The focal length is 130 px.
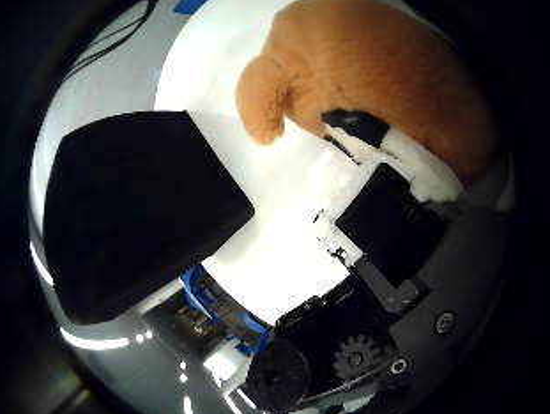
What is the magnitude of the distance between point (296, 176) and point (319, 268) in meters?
0.120

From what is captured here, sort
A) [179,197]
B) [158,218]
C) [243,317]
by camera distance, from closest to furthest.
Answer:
[158,218]
[179,197]
[243,317]

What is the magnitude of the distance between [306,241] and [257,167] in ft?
0.361

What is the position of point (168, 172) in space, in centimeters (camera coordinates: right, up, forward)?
(-12.7, 4.1, 12.9)

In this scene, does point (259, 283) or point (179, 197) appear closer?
point (179, 197)

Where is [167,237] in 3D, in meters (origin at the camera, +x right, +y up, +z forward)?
(-0.100, -0.029, 0.100)

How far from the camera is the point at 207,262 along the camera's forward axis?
400mm

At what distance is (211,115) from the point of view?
0.575ft

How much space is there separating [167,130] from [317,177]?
9.23 inches

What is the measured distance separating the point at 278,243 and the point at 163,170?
6.98 inches

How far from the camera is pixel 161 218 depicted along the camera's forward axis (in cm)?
10.4

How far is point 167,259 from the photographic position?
0.310ft

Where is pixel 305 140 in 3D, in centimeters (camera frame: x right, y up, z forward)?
(2.9, 6.4, 11.9)

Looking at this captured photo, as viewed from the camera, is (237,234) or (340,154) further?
(237,234)

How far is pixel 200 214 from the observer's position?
13.2cm

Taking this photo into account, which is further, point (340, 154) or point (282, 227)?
point (282, 227)

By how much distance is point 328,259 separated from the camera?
0.148 m

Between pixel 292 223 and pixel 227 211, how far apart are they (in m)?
0.081

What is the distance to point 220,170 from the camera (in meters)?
0.182

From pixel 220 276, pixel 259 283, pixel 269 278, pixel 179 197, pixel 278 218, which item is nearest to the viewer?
pixel 179 197

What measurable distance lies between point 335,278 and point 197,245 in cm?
16.9

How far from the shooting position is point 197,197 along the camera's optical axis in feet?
0.457

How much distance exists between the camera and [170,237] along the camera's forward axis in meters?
0.102
